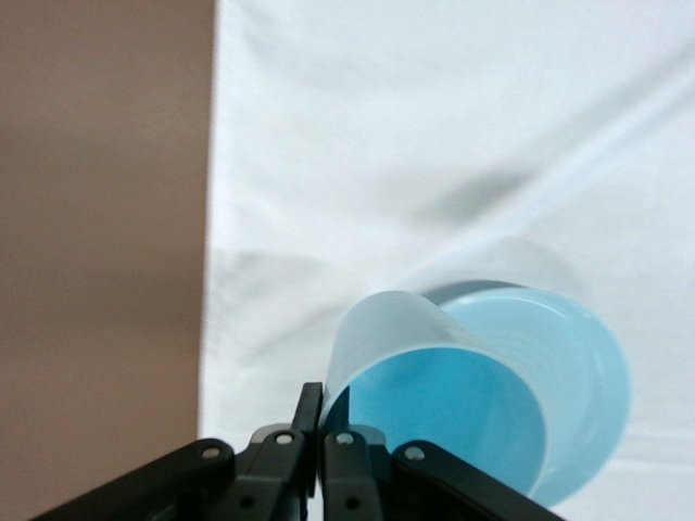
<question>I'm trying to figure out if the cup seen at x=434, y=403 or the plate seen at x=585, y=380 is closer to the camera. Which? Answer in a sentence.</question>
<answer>Between the cup seen at x=434, y=403 and the plate seen at x=585, y=380, the one closer to the camera is the cup.</answer>
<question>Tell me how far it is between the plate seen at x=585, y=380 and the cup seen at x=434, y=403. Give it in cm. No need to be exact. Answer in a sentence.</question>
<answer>Going straight from the plate seen at x=585, y=380 to the cup seen at x=434, y=403 covers 17 cm.</answer>
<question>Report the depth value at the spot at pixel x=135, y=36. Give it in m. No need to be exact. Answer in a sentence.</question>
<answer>The z-distance from the camera to the spot at pixel x=135, y=36 is 0.24 m.</answer>
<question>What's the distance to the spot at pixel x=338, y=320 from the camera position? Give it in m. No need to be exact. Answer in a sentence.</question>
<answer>The distance between the lens and the spot at pixel x=338, y=320 is 0.29 m.</answer>
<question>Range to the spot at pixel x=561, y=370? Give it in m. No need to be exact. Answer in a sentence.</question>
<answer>The spot at pixel x=561, y=370 lies at roughly 0.30 m from the camera.</answer>
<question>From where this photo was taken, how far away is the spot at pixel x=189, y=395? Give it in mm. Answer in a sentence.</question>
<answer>The range from the camera to the spot at pixel x=189, y=395 is 297 mm.</answer>
